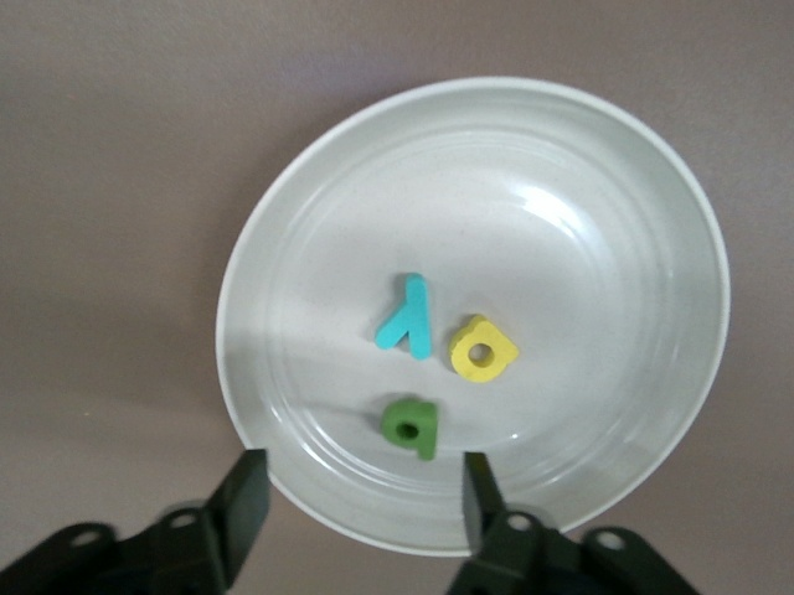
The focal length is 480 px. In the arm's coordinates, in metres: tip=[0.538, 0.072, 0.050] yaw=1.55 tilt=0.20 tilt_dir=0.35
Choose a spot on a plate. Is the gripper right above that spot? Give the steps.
Plate: pixel (547, 217)
Where the gripper would land: (365, 402)
Offset right in the picture ≈ 0.074 m
Offset up in the picture ≈ 0.080 m
Picture right, in the arm's axes = (cos(yaw), sin(yaw)) = (cos(1.55), sin(1.55)) = (0.021, 1.000)
Picture up, in the arm's axes = (-sin(yaw), cos(yaw)) = (-1.000, 0.021)
Move = offset right · picture right + offset up · picture up = 0.074 · (0.021, 1.000) + 0.080 · (-1.000, 0.021) = (-0.078, 0.076) m
Target = tip + move = (0.538, 0.072) + (-0.078, 0.076) = (0.460, 0.148) m
Distance to move = √((-0.078)² + 0.076²) = 0.109 m
Lined up (within 0.02 m)? 0.109 ≥ 0.02, so no
